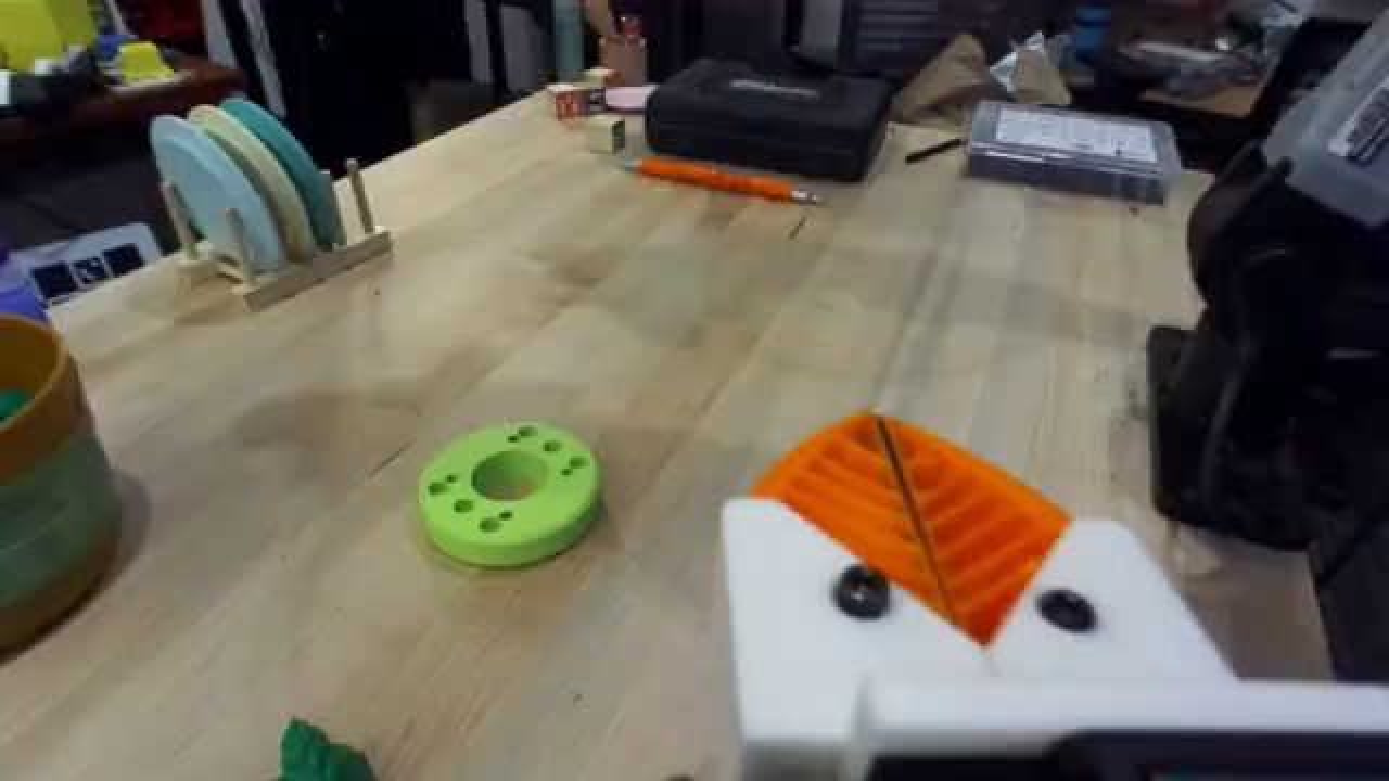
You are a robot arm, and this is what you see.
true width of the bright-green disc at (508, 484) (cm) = 8
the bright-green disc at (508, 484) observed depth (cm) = 41
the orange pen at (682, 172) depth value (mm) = 768
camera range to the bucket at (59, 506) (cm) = 32
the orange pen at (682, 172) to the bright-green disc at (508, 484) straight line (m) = 0.45
